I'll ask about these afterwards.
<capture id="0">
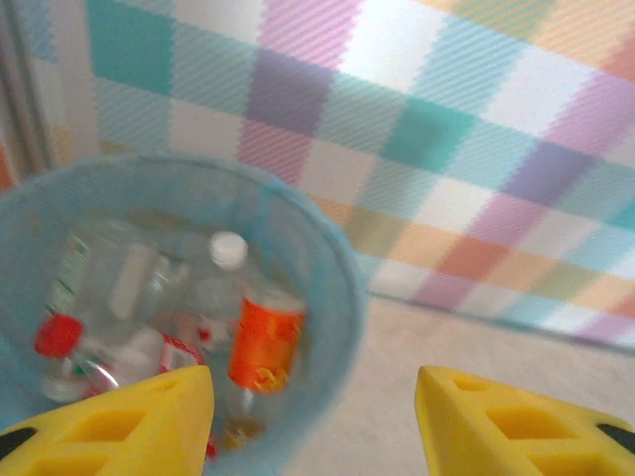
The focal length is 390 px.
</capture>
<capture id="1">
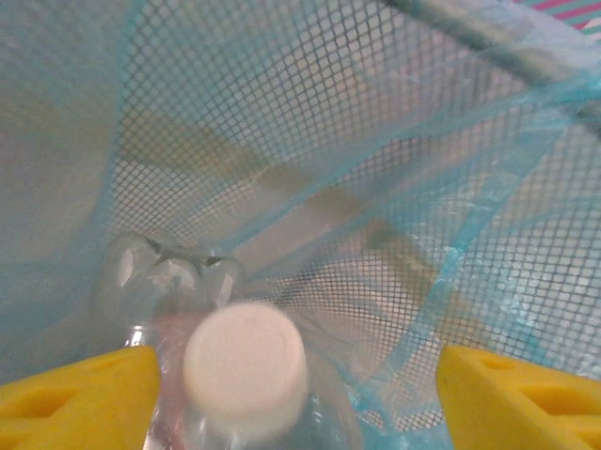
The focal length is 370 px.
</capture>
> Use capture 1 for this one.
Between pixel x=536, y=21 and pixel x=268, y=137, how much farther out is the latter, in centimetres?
about 3.5cm
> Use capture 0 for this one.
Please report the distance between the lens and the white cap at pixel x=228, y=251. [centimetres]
about 35.9cm
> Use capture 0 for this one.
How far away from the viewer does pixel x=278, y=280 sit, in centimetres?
about 37.0cm
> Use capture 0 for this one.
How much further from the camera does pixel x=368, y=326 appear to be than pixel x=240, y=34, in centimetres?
about 23.1cm
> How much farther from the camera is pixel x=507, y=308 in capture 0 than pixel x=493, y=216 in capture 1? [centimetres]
57.7cm
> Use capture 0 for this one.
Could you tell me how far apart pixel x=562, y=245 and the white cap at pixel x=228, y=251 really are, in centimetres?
about 52.0cm
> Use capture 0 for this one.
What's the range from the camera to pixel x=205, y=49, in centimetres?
about 41.4cm
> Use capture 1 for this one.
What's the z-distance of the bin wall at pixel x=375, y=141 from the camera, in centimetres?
about 13.8cm
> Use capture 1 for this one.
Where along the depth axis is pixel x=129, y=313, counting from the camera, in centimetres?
about 12.1cm
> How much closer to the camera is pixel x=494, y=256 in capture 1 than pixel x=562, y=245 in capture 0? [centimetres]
45.3cm
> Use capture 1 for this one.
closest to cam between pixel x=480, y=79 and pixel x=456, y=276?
pixel x=480, y=79
